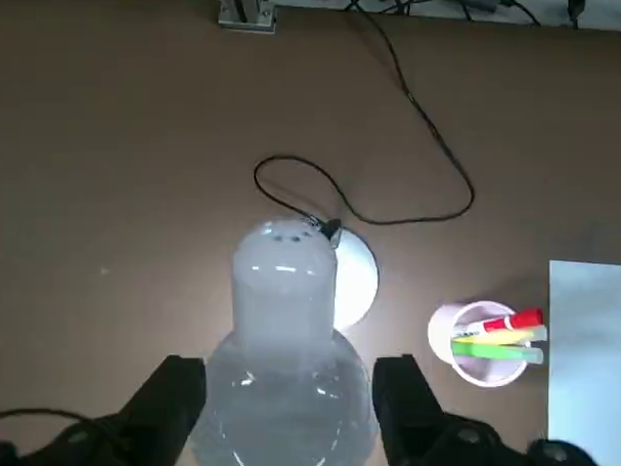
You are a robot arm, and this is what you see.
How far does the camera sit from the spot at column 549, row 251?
20.4 inches

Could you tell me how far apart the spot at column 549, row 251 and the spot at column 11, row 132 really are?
30.2 inches

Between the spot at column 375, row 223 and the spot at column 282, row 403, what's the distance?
14.6 inches

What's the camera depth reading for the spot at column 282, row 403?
7.5 inches

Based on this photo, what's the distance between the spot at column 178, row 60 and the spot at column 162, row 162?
6.0 inches

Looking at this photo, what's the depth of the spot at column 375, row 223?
20.9 inches

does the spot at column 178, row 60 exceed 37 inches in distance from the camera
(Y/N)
N

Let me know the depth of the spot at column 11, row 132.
22.5 inches

